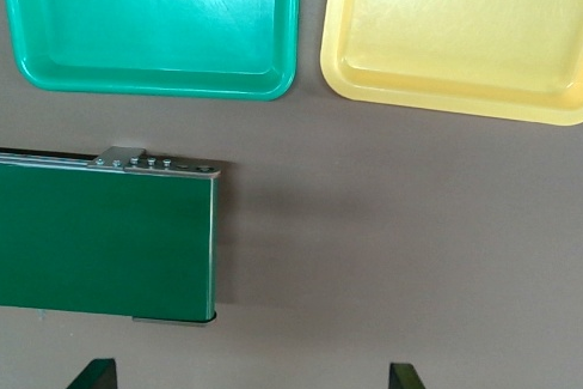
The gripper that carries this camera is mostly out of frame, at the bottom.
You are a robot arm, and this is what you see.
the yellow tray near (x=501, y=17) horizontal side vs hand	right
axial distance tip to the yellow tray (centimeters)	27
Up/down to aim the jaws at the yellow tray (camera frame)	up
